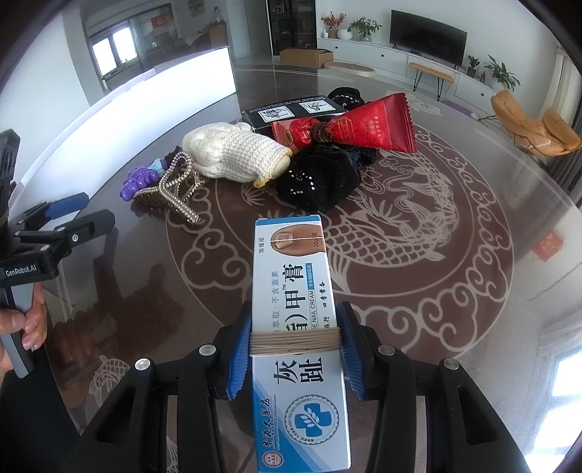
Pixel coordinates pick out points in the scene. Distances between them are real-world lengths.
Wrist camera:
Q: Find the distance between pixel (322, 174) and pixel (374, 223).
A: About 6 cm, straight-line.
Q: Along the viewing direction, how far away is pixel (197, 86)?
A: 28 cm, roughly.
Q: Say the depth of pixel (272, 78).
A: 38 cm from the camera.
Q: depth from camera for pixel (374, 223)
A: It's about 16 cm away.
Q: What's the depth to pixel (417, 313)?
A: It's about 12 cm away.
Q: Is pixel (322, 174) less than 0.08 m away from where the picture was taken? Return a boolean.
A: False
